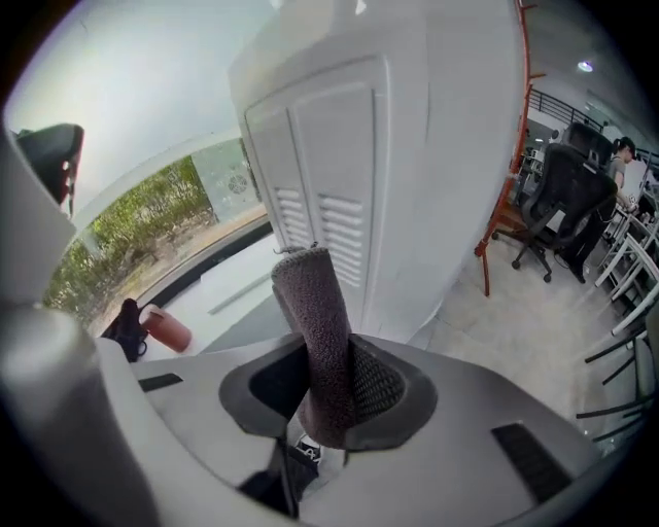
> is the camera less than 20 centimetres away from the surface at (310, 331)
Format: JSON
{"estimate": true}
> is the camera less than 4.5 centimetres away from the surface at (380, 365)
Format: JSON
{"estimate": false}
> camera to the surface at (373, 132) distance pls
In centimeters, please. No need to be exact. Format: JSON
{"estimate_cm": 9}
